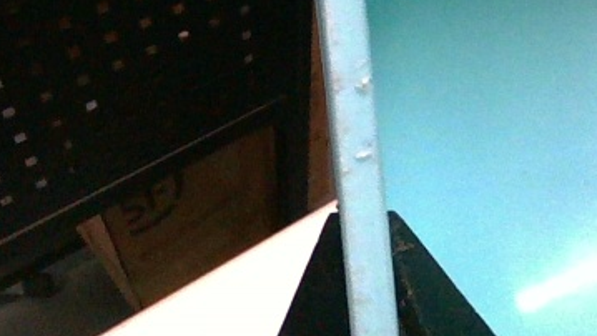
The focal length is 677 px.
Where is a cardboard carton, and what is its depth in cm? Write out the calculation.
Location: (197, 213)
Endpoints: (109, 269), (277, 171)
Apparent size = sqrt((277 - 109)^2 + (269 - 171)^2) = 194 px
True size: about 29.3 cm
Depth = focal length * true size / apparent size = 677 * 29.3 / 194 = 102.2 cm
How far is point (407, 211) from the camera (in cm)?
15.8
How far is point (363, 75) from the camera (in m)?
0.070
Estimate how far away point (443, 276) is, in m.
0.082
